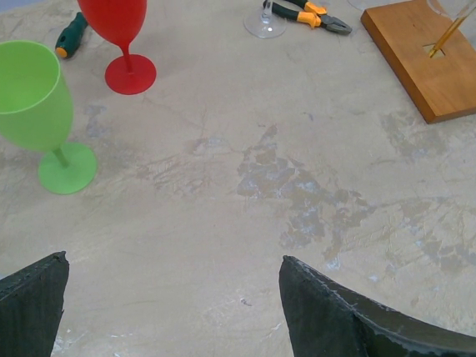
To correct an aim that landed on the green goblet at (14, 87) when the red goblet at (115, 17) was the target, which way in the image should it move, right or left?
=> right
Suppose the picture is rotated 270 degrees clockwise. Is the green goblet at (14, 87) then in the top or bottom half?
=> bottom
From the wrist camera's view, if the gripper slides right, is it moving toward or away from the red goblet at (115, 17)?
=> away from
